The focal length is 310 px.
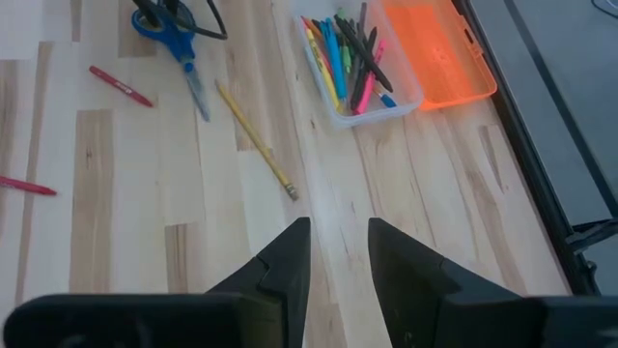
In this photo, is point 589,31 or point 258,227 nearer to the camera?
point 258,227

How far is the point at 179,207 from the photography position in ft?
1.143

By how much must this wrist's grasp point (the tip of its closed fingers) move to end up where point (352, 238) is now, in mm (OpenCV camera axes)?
(41, 55, 266)

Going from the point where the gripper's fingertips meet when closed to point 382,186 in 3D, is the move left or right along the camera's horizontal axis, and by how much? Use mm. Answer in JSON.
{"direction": "right", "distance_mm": 83}

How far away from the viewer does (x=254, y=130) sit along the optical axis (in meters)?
0.397

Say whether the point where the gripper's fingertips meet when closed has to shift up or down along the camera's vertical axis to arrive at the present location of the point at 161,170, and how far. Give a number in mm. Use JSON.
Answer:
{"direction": "up", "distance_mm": 26}

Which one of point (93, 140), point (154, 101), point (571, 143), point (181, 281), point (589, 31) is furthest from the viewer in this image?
point (589, 31)

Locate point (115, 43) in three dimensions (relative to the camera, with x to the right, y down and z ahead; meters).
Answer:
(-0.252, -0.173, 0.403)

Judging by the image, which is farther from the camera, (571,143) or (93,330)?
(571,143)

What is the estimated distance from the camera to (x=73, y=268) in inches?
12.19

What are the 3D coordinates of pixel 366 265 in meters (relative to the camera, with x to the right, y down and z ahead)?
(0.066, 0.103, 0.367)

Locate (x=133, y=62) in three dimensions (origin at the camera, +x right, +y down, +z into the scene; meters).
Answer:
(-0.226, -0.146, 0.398)

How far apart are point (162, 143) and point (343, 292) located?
0.889 ft

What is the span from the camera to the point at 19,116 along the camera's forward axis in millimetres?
349

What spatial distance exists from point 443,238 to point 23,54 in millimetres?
562

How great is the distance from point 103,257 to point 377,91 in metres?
0.388

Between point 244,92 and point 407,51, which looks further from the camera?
point 407,51

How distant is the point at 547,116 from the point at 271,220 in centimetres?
197.6

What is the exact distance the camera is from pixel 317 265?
0.356 m

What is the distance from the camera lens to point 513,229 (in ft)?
1.383

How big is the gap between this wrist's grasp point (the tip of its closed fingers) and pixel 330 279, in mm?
263

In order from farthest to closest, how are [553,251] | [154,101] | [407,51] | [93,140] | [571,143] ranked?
[571,143]
[407,51]
[553,251]
[154,101]
[93,140]

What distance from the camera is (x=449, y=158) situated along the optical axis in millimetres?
441

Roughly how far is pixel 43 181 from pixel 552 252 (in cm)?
62.8

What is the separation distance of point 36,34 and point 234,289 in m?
0.502

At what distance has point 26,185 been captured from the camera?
12.73 inches

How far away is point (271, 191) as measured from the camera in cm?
37.5
